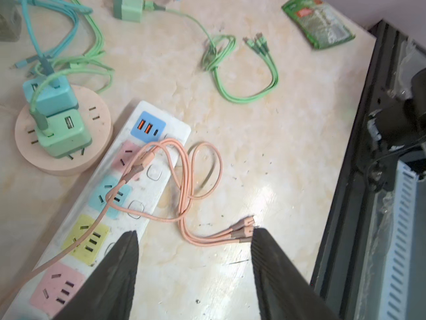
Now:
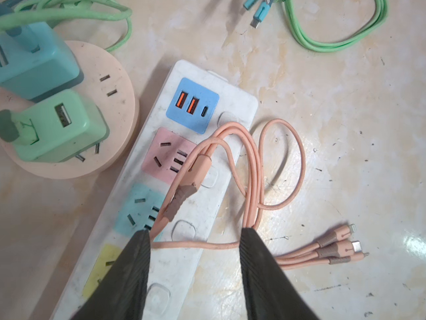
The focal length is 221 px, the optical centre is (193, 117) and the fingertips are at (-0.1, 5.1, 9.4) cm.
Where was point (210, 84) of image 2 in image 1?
[161, 116]
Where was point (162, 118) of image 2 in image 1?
[128, 135]
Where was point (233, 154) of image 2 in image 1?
[172, 159]
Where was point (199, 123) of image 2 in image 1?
[151, 139]
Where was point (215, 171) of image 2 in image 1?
[159, 169]
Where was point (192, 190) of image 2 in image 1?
[141, 168]
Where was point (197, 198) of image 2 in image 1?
[146, 186]
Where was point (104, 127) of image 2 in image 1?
[89, 137]
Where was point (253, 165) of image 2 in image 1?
[185, 168]
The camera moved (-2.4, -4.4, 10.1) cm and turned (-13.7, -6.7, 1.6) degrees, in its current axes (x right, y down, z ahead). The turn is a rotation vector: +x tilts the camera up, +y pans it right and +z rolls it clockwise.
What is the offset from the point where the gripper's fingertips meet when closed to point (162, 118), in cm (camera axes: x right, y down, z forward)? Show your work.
Match in image 1: (128, 135)
Lens distortion: small
Without the rotation = (128, 135) rotated by (13.7, 6.7, -1.6) degrees = (155, 83)
Disparity in y = 83 − 118 = -35 px
Pixels from centre = 83 − 117 = -34 px
Depth = (focal length × move down − pixels from centre × move ahead) / disparity = (221 × (-4.4) − (-34) × 10.1) / (-35) = (-972.4 − (-343.4)) / (-35) = -629 / (-35) = 18.0 cm
Right of the camera = (x − centre x) × depth / focal length = (162 − 193) × 18.0 / 221 = -2.5 cm
Down from the camera = (y − centre y) × depth / focal length = (118 − 117) × 18.0 / 221 = 0.1 cm
From the fingertips = (right, down, depth) − fingertips = (-2.5, 0.1, 18.0) − (-0.1, 5.1, 9.4) = (-2.4, -5.0, 8.6) cm
Is that point where the fingertips would close? no
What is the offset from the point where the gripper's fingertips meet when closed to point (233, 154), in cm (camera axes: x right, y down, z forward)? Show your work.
Match in image 1: (172, 159)
Lens distortion: small
Without the rotation = (172, 159) rotated by (13.7, 6.7, -1.6) degrees = (199, 106)
Disparity in y = 106 − 154 = -48 px
Pixels from centre = 106 − 117 = -11 px
Depth = (focal length × move down − pixels from centre × move ahead) / disparity = (221 × (-4.4) − (-11) × 10.1) / (-48) = (-972.4 − (-111.1)) / (-48) = -861.3 / (-48) = 17.9 cm
Right of the camera ≈ 3.3 cm
Down from the camera ≈ 2.8 cm
From the fingertips = (right, down, depth) − fingertips = (3.3, 2.8, 17.9) − (-0.1, 5.1, 9.4) = (3.4, -2.3, 8.5) cm
Is that point where the fingertips would close? no
